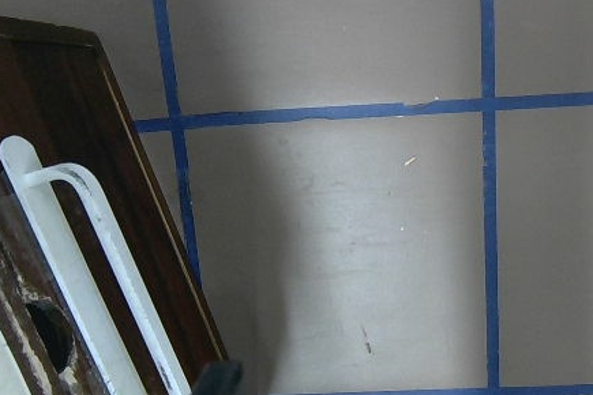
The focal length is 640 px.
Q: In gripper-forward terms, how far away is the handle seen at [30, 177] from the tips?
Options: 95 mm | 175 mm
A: 175 mm
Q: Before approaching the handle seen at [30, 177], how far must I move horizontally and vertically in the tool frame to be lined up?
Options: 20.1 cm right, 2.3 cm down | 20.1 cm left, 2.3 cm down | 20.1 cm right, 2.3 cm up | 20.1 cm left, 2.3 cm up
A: 20.1 cm left, 2.3 cm up
